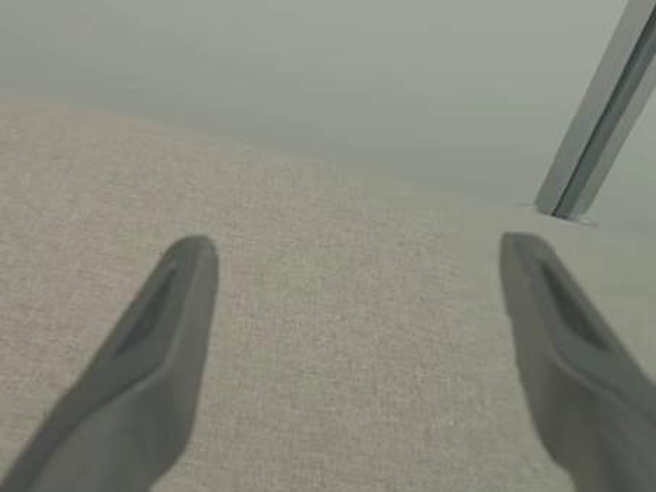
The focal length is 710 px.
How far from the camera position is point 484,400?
282 millimetres

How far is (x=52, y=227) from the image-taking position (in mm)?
311

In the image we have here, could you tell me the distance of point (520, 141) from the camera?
2.417 feet

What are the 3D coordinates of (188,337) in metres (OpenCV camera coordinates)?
(-0.017, 0.011, 0.089)

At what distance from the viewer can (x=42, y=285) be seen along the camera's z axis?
0.279 meters

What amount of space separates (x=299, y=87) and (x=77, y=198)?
0.397 m

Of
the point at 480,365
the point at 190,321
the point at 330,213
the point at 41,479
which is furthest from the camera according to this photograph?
the point at 330,213

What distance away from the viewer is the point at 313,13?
662mm

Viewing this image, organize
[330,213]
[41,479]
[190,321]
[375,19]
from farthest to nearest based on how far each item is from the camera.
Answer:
[375,19], [330,213], [190,321], [41,479]

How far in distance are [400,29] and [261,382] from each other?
49.1 cm

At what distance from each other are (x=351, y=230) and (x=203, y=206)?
0.077 meters

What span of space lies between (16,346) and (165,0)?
48.0 cm

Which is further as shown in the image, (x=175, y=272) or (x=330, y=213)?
(x=330, y=213)

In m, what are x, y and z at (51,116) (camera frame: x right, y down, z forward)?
(-0.159, -0.075, 0.415)

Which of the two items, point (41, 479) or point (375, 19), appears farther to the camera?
point (375, 19)

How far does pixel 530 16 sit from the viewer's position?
2.186 ft

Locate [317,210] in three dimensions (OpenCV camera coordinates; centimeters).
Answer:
(-0.5, -1.9, 38.6)

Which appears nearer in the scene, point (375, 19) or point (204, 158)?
point (204, 158)

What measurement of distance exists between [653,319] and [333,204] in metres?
0.184

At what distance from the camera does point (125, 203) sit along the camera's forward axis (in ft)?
1.125

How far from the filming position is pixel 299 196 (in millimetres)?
398

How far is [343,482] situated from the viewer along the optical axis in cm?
23.5

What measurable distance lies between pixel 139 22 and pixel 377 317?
1.545ft
